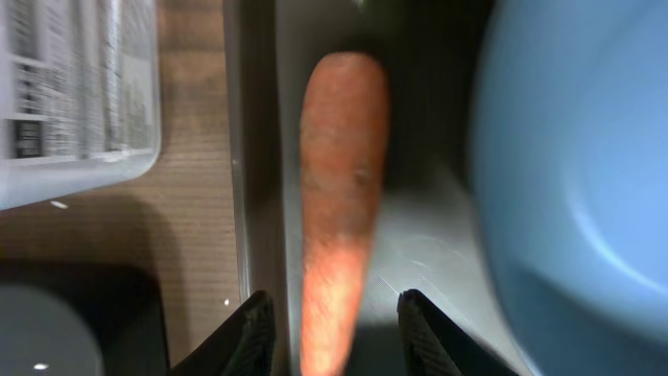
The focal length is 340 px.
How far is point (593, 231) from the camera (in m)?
0.120
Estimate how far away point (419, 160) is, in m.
0.130
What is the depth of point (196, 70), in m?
0.140
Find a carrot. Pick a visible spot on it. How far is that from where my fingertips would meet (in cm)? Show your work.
Where the fingertips would meet: at (333, 308), depth ≈ 9.5 cm
Carrot: at (347, 99), depth ≈ 10.3 cm
Ahead = object depth - fingertip depth = 10.3 - 9.5 = 0.8 cm
Right of the fingertips ≈ 0.4 cm
Down from the fingertips ≈ -6.1 cm
Distance = √(ahead² + right² + down²) = √(0.8² + 0.4² + (-6.1)²) = 6.2 cm
